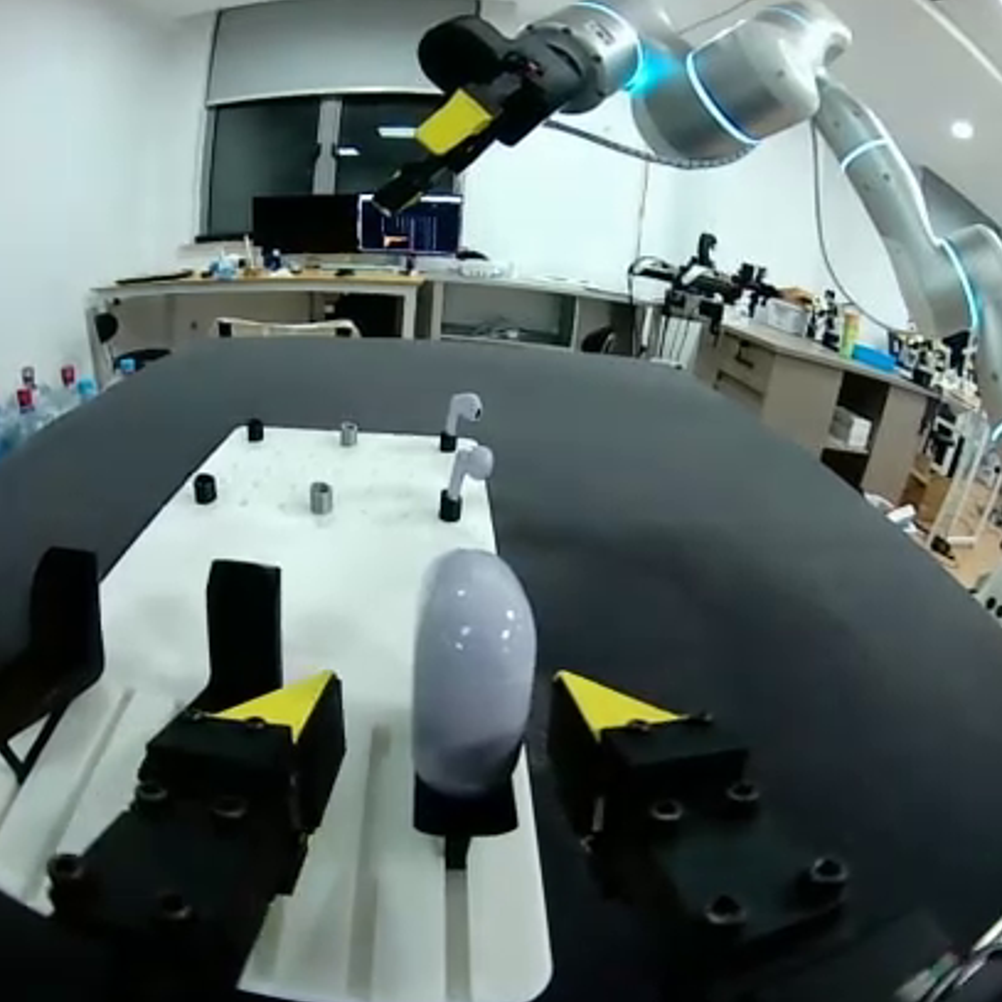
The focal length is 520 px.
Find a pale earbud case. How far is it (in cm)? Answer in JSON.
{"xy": [473, 668], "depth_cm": 9.0}
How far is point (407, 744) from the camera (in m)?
0.129
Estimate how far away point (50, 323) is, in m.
1.806
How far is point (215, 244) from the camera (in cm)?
262.3
